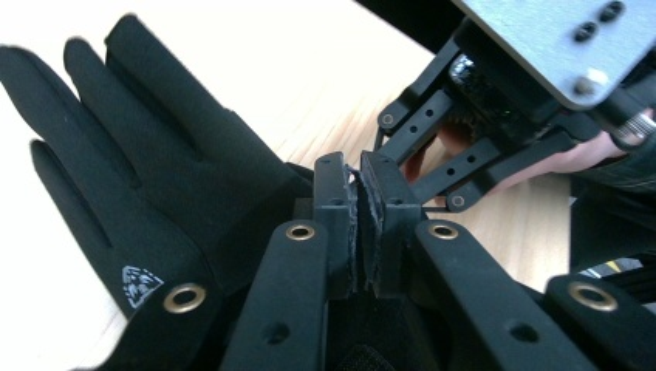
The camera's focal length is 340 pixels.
Question: How far does the spot at pixel column 621, row 125 lie from the point of view of this shot?
A: 1.9 inches
B: 8.0 inches
C: 0.9 inches
D: 3.9 inches
Answer: D

Question: depth from camera for the black glove at column 155, row 178
A: 2.2 inches
B: 11.5 inches
C: 6.6 inches
D: 3.8 inches
Answer: C

Question: Does the spot at pixel column 528, row 232 lie beyond 5.3 inches of the camera?
A: No
B: Yes
Answer: B

Question: Determine whether the spot at pixel column 381, row 25 or the spot at pixel column 579, row 39 is closer to the camera.
A: the spot at pixel column 381, row 25
B: the spot at pixel column 579, row 39
Answer: B

Question: Verify: the spot at pixel column 632, row 99 has smaller depth from the camera than the spot at pixel column 421, row 303.
A: Yes
B: No
Answer: B

Question: Looking at this photo, what's the depth of the spot at pixel column 486, row 180?
A: 12.7 inches
B: 5.5 inches
C: 3.6 inches
D: 8.4 inches
Answer: B

Question: Distance of the spot at pixel column 486, row 180 relative to the black glove at column 155, row 178?
A: 3.6 inches
B: 2.1 inches
C: 6.1 inches
D: 10.3 inches
Answer: C

